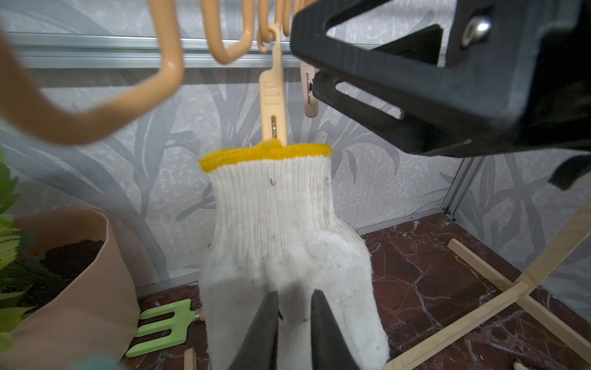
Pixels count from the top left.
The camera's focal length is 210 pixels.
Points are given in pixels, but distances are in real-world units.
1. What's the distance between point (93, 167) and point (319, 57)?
Estimated: 38.0 centimeters.
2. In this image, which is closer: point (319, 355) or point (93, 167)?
The closer one is point (319, 355).
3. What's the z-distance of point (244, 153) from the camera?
11.2 centimeters.
